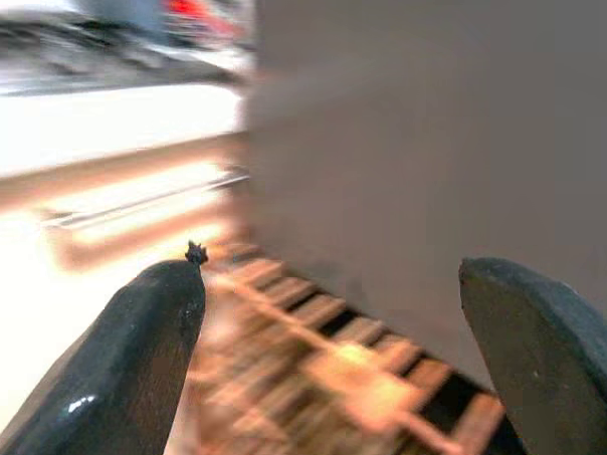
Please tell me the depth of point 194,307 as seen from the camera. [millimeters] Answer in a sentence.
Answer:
The depth is 90 mm.
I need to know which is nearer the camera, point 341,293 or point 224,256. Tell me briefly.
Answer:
Looks like point 341,293.
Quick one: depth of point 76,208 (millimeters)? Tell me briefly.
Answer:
Estimated at 354 mm.
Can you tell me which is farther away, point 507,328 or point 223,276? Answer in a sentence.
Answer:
It would be point 223,276.
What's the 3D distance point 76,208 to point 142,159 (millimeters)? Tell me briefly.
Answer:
Straight line: 72 mm.
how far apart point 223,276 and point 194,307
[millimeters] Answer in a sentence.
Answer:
I'd say 349 mm.
